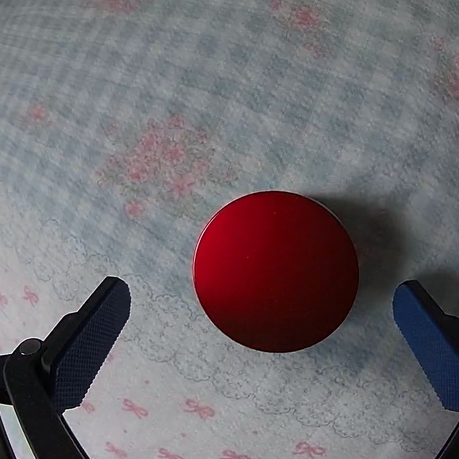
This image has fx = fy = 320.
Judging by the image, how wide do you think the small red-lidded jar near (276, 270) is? 1.9 inches
